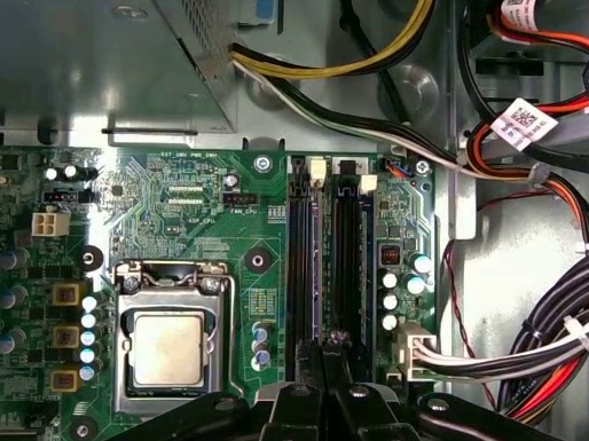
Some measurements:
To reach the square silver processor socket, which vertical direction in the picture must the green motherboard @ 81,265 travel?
Down
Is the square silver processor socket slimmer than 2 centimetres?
Nope
